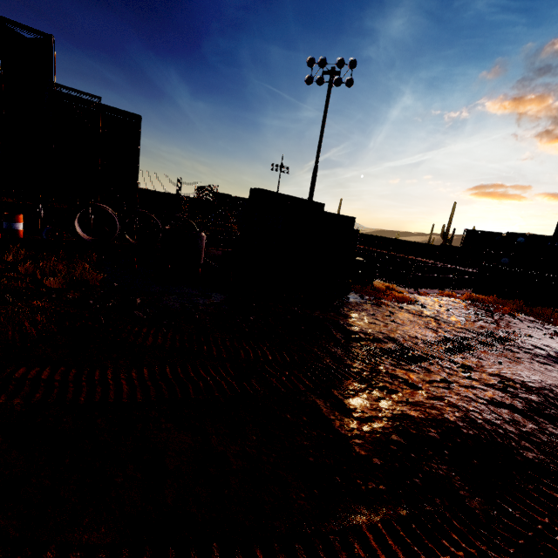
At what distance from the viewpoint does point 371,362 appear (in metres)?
4.98

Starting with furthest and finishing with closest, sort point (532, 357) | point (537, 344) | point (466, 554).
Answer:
point (537, 344)
point (532, 357)
point (466, 554)

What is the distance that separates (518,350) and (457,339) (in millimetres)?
1755

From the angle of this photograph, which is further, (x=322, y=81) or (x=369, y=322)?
(x=322, y=81)

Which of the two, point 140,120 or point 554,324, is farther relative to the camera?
point 140,120

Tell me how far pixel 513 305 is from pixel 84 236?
1926 centimetres

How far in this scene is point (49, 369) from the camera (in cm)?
343

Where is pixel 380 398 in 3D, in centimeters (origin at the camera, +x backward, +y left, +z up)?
(-400, -145, -172)

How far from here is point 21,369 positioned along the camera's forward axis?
11.0 ft

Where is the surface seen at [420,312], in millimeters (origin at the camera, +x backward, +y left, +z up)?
(-9359, -4753, -1126)

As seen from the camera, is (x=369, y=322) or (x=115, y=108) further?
(x=115, y=108)

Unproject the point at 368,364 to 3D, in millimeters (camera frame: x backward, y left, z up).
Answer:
(-4879, -1563, -1502)

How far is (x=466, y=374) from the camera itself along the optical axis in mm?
5023

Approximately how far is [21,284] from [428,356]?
8783 millimetres

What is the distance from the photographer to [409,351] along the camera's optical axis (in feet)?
18.2

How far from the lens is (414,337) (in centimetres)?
653

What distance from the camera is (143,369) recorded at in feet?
12.5

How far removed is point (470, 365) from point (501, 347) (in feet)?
8.86

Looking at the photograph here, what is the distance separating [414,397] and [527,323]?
9.94 meters

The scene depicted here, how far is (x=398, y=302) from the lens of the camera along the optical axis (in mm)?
10055

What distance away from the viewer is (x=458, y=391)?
4.25 metres

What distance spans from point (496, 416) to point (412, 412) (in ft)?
4.05

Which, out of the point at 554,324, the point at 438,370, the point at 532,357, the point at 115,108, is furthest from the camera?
the point at 115,108
